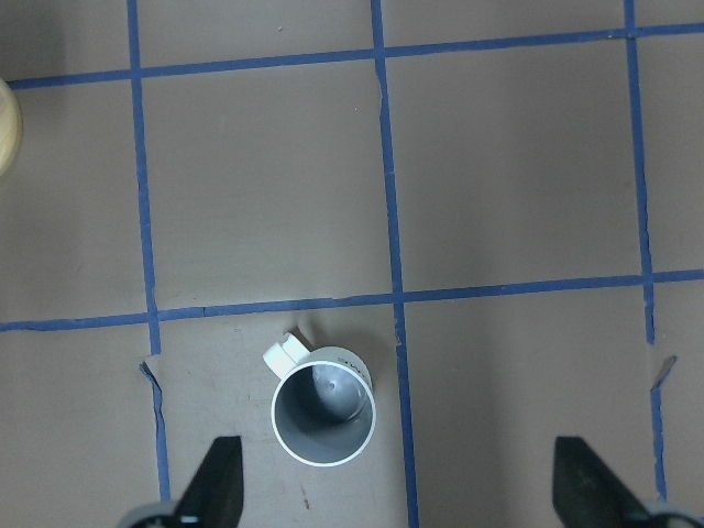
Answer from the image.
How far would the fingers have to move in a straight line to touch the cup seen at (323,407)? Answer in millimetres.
I estimate 349 mm.
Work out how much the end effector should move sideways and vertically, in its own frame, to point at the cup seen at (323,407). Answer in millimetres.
Move 45 mm to the left and 118 mm down.
